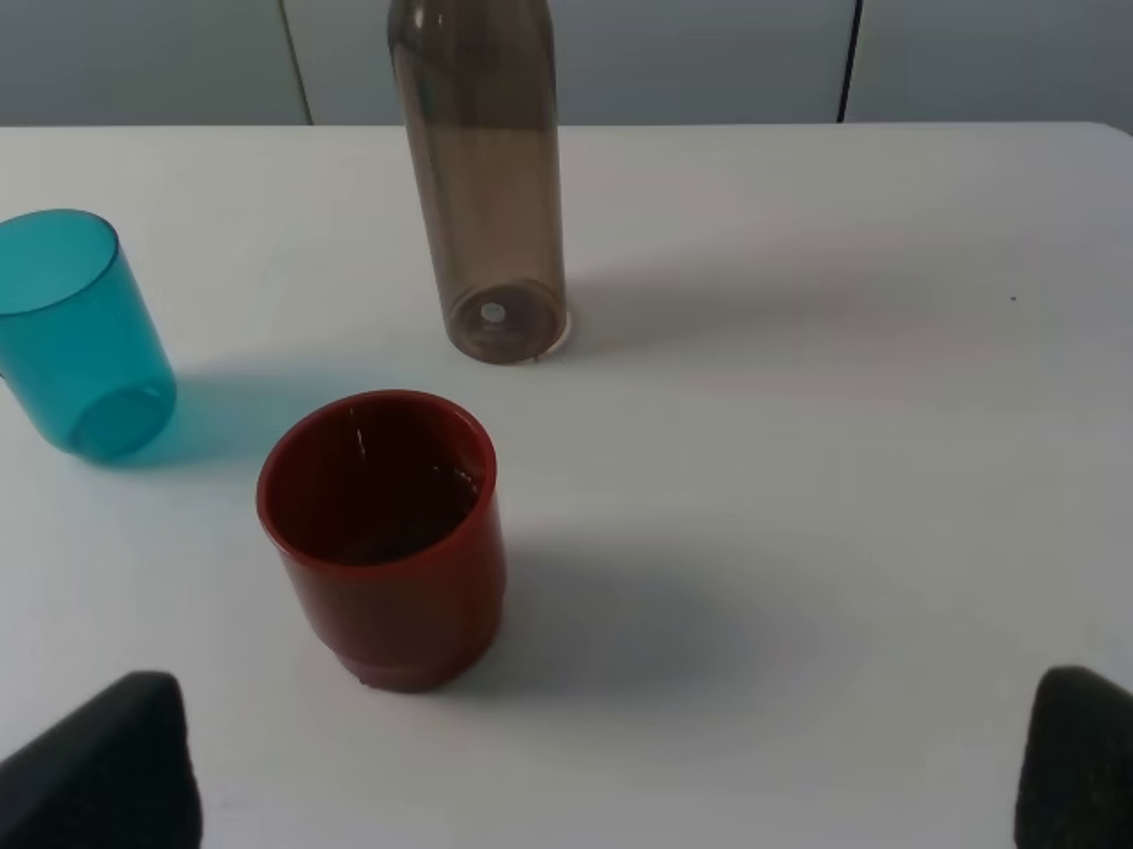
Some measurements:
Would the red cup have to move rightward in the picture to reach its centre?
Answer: yes
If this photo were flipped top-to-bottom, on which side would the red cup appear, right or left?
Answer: left
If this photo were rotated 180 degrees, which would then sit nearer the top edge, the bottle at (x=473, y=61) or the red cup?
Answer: the red cup
